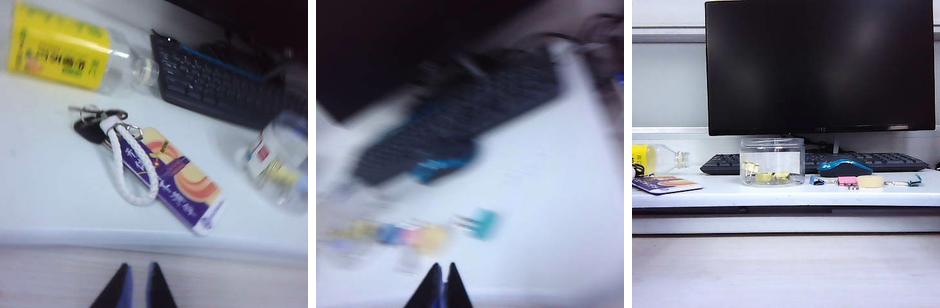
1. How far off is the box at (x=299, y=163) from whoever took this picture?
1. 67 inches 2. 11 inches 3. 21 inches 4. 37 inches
2
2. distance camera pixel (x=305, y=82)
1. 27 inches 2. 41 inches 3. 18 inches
1
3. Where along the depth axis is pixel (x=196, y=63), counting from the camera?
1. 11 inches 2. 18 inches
2
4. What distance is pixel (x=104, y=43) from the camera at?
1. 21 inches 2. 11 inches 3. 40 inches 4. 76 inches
2
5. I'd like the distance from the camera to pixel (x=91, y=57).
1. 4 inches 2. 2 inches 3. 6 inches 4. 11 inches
4
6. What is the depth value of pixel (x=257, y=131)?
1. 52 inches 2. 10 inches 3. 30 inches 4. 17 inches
4
